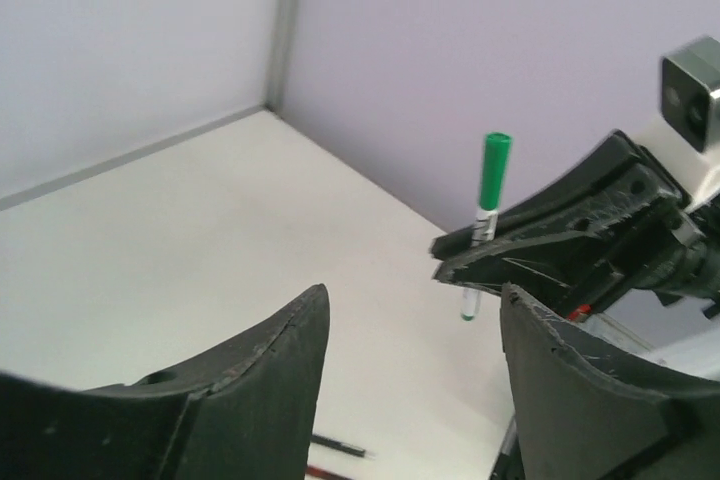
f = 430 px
Suppose an object were set at the exact midpoint of the green cap at pixel [496, 165] and the black pen at pixel [337, 446]. Would it show up right of the green cap at pixel [496, 165] in the image?
no
Starting above the green cap at pixel [496, 165], does the gripper need to move left in the image to reach the black pen at pixel [337, 446]?
yes
